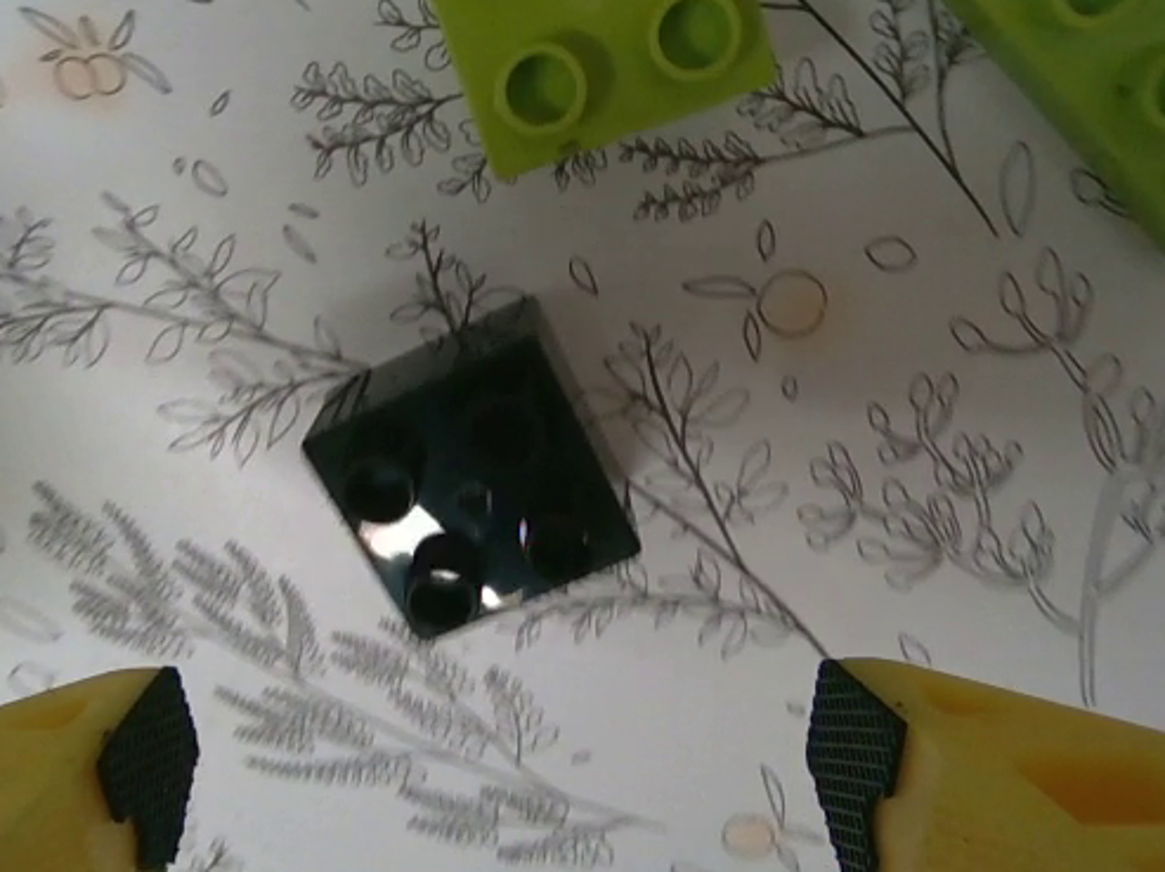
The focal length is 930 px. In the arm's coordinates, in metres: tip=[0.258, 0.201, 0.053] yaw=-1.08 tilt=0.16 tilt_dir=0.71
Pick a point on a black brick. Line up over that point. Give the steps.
Black brick: pixel (469, 469)
Where the gripper would land: (506, 592)
Offset right in the picture: about -0.004 m
Offset up in the picture: about 0.017 m
Picture right, in the arm's axes = (cos(yaw), sin(yaw)) = (cos(-1.08), sin(-1.08)) = (0.471, -0.882)
Picture up, in the arm's axes = (-sin(yaw), cos(yaw)) = (0.882, 0.471)
Move = offset right * picture right + offset up * picture up = -0.004 * (0.471, -0.882) + 0.017 * (0.882, 0.471) = (0.013, 0.012) m
Target = tip + move = (0.258, 0.201) + (0.013, 0.012) = (0.271, 0.213) m
Length of the move = sqrt(0.013^2 + 0.012^2) = 0.018 m
Lined up to begin with (within 0.02 m)? 0.018 < 0.02, so yes
